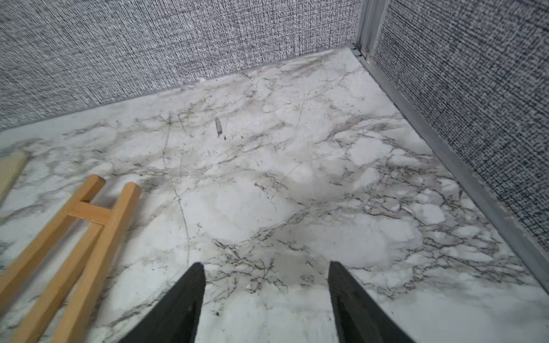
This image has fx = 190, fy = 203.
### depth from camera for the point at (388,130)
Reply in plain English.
Relative to the camera, the point at (388,130) sits at a depth of 28.4 cm.

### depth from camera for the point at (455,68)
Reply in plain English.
Relative to the camera, the point at (455,68) sits at a depth of 27.7 cm.

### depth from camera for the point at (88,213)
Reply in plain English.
Relative to the camera, the point at (88,213) sits at a depth of 24.7 cm.

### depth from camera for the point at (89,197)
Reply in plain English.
Relative to the camera, the point at (89,197) sits at a depth of 26.9 cm.

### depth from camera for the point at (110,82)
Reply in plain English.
Relative to the camera, the point at (110,82) sits at a depth of 44.2 cm.

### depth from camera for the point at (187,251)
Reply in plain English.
Relative to the camera, the point at (187,251) sits at a depth of 23.1 cm.

